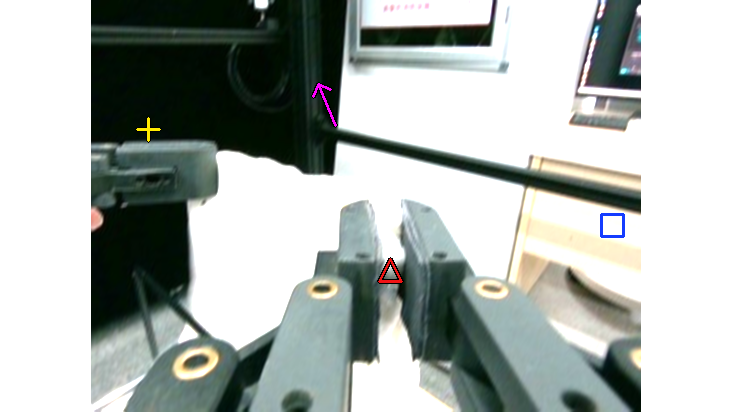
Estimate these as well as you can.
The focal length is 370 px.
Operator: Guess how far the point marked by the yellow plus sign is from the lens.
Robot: around 44.1in
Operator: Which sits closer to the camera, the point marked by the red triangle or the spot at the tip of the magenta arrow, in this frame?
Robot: the point marked by the red triangle
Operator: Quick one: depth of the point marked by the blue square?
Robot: around 45.0in
